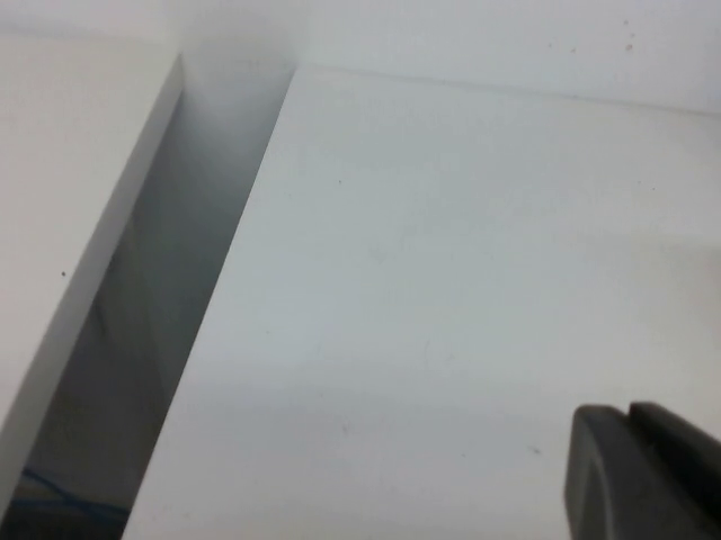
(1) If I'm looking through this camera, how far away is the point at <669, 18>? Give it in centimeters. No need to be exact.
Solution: About 53 centimeters
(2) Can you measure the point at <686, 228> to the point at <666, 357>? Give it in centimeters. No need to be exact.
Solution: About 13 centimeters
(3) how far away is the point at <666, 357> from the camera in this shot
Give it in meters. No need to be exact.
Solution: About 0.36 meters
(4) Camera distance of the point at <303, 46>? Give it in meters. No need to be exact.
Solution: About 0.54 meters
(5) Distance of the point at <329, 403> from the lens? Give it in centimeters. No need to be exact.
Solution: About 31 centimeters
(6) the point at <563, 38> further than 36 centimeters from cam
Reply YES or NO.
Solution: YES
